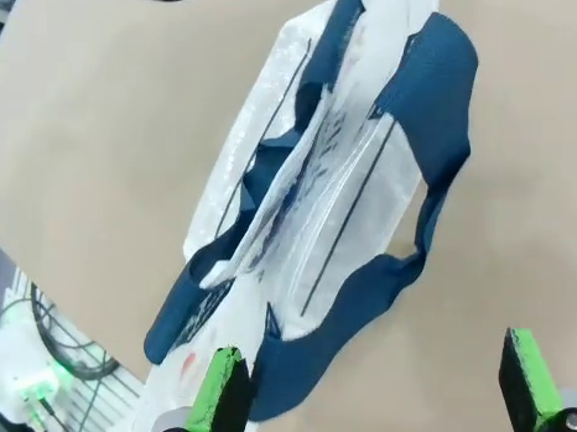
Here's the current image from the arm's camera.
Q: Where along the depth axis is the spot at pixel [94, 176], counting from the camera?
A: 479mm.
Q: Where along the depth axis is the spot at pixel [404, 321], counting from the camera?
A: 347mm.
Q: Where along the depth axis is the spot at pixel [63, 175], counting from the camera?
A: 500mm.
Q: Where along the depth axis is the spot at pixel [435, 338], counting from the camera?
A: 337mm.
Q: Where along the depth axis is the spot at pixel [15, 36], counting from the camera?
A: 573mm.
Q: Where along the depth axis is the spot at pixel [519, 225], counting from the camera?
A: 314mm.
